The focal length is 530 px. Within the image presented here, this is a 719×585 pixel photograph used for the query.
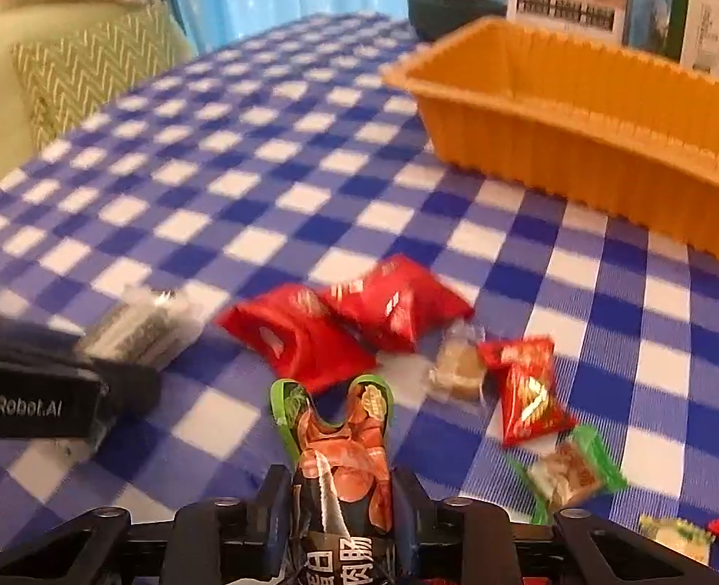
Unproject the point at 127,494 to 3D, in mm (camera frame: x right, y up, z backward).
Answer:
(-88, -74, -178)

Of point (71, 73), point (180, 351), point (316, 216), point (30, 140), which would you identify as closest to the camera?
point (180, 351)

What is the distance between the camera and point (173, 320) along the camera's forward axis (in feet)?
0.736

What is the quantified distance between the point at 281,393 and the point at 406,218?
17.6 cm

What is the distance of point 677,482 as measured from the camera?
172 millimetres

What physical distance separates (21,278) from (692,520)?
1.213 feet

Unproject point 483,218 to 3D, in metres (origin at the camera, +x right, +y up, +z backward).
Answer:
(0.073, 0.045, -0.311)

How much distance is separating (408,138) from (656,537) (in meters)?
0.324

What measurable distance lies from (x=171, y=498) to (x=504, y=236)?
0.219 meters

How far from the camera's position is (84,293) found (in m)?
0.270

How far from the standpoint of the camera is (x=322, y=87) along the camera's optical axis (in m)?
0.488

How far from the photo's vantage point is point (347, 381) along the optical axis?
21.5cm

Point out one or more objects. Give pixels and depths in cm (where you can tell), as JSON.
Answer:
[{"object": "yellowish candy", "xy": [674, 535]}, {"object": "sausage pack", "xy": [345, 485], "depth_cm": 12.2}, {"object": "red candy", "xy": [528, 403], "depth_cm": 18.9}, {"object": "green candy", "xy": [567, 474], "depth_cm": 16.6}, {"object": "pale candy", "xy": [456, 367], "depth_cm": 20.9}, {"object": "clear packet", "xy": [145, 324]}]

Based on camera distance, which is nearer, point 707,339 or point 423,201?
point 707,339

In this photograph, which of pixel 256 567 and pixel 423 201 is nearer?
pixel 256 567

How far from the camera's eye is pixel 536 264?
10.89 inches

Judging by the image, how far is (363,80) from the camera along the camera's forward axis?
1.647 ft

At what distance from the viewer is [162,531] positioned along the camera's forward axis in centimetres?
8.2
